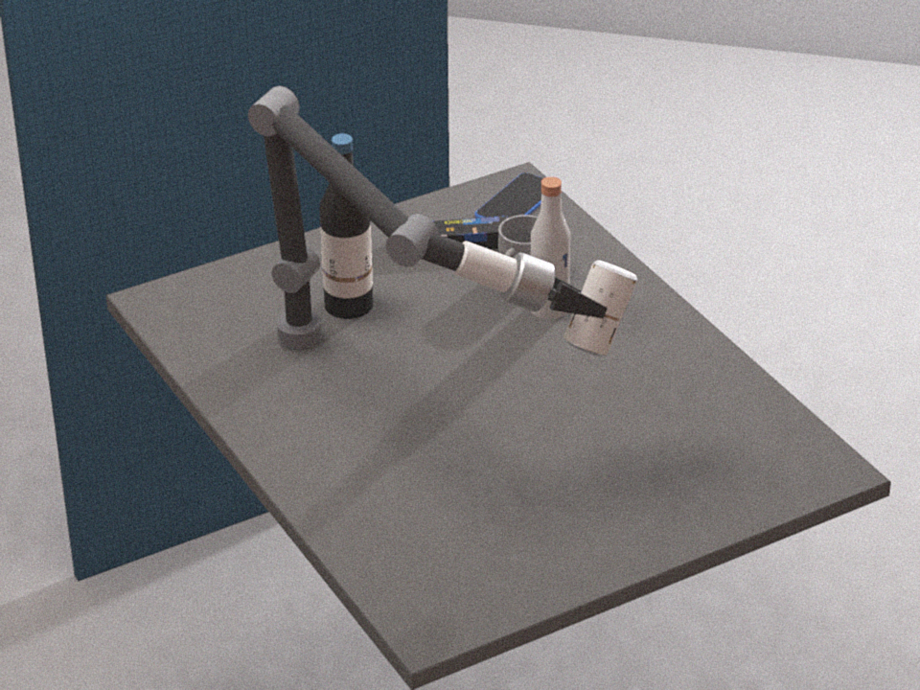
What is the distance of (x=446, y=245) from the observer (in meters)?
3.353

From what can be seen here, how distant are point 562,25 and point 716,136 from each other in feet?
2.056

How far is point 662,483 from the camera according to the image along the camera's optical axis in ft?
11.408

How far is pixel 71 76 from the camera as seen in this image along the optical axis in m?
3.969

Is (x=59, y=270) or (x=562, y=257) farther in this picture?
(x=59, y=270)

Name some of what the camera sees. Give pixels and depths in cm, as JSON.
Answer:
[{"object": "bottle", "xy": [345, 249], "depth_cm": 372.5}, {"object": "can", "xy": [611, 296], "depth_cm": 340.6}]

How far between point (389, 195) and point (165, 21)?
2.020 ft

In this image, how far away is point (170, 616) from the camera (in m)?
4.469

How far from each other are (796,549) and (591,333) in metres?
1.334

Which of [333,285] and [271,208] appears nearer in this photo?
[333,285]

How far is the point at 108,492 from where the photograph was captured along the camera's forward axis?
14.666 ft

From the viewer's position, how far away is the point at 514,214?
4.021 m

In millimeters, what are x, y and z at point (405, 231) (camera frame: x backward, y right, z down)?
(-3330, -73, -153)

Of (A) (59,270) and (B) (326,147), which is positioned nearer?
(B) (326,147)

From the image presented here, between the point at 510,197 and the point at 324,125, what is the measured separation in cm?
41.3

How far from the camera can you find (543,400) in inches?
143.07

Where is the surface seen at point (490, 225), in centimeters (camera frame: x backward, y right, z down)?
(-394.8, 4.8, -19.1)

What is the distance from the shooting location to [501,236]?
3831mm
